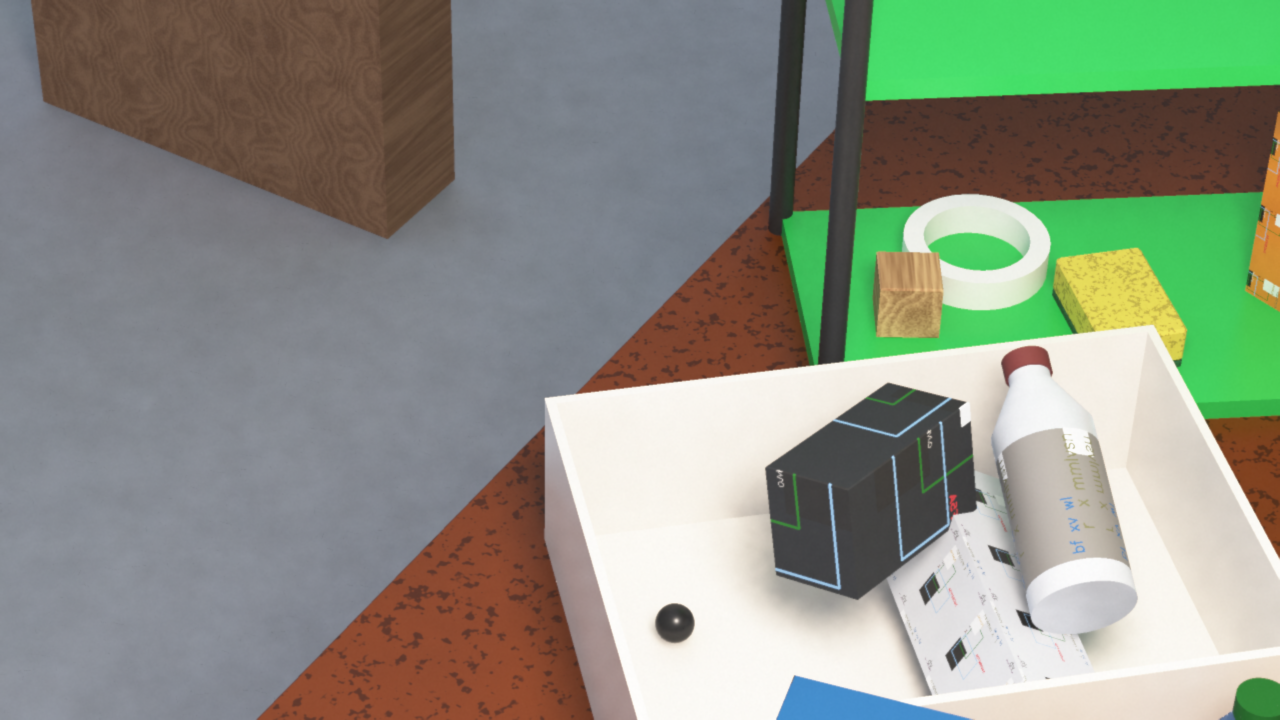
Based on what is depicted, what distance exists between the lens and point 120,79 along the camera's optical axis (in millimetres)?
3813

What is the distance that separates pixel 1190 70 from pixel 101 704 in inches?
61.84

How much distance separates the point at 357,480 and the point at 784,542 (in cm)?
158.1

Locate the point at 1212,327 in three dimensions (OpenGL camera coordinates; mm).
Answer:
(401, 23, -2171)

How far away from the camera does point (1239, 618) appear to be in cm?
189.6

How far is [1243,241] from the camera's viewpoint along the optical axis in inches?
88.55

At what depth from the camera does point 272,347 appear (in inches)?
140.03

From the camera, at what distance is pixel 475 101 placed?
155.27 inches

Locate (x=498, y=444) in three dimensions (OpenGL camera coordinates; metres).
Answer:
(-0.157, -0.094, -3.435)

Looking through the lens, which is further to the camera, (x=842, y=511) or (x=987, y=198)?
(x=987, y=198)

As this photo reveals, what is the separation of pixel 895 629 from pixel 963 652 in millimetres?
109

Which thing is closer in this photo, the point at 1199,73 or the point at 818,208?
the point at 1199,73

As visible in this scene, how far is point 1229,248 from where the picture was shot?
2242 mm

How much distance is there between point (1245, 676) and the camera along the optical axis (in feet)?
5.839

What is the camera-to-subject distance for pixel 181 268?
366.6cm

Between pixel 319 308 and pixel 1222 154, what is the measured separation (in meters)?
1.501
